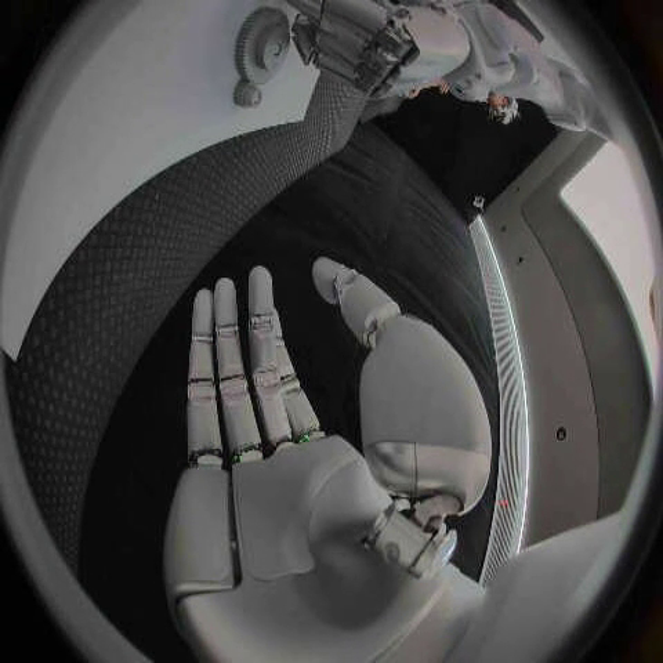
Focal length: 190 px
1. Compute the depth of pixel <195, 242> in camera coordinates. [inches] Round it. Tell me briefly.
7 inches from the camera.
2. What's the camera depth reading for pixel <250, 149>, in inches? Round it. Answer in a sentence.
Its depth is about 7 inches.
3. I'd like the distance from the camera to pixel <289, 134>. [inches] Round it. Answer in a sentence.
It's roughly 9 inches from the lens.
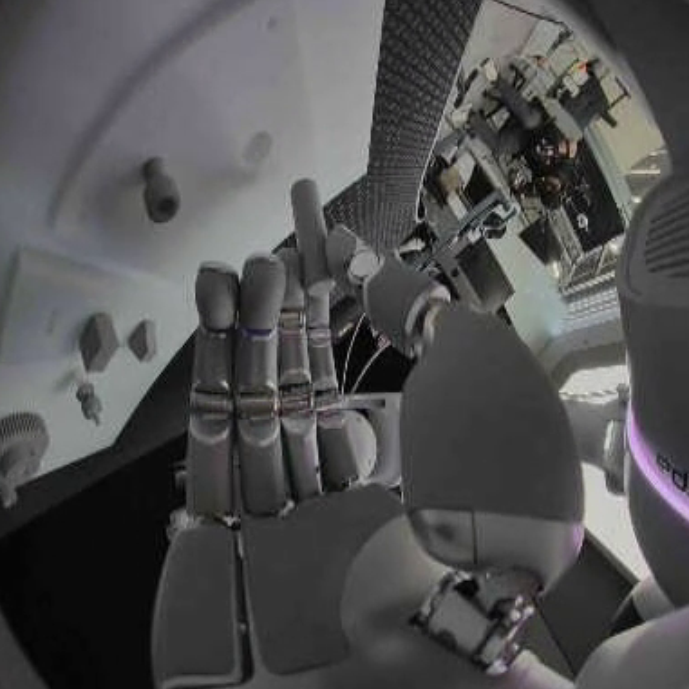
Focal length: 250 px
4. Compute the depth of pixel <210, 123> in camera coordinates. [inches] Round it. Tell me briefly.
3 inches from the camera.
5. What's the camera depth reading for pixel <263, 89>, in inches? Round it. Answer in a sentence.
Its depth is about 3 inches.
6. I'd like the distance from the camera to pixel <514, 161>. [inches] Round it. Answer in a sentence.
It's roughly 67 inches from the lens.
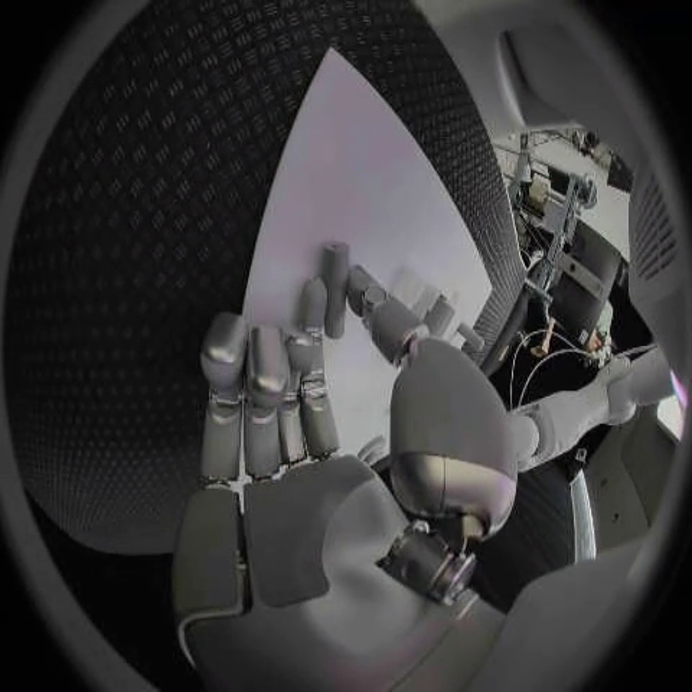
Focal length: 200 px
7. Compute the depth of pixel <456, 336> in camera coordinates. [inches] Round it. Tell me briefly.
11 inches from the camera.
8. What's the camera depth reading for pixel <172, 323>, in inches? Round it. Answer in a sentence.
Its depth is about 3 inches.
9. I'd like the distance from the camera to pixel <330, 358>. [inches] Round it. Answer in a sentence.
It's roughly 6 inches from the lens.
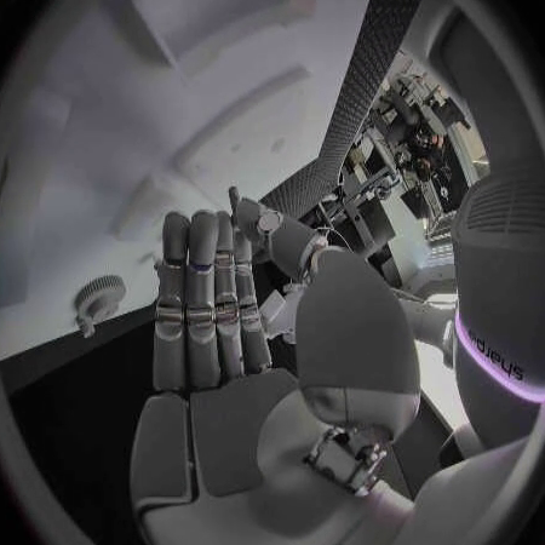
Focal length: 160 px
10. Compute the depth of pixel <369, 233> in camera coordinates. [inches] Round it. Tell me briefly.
42 inches from the camera.
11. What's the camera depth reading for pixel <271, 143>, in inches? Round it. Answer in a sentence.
Its depth is about 6 inches.
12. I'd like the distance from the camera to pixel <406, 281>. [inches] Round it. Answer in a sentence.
It's roughly 120 inches from the lens.
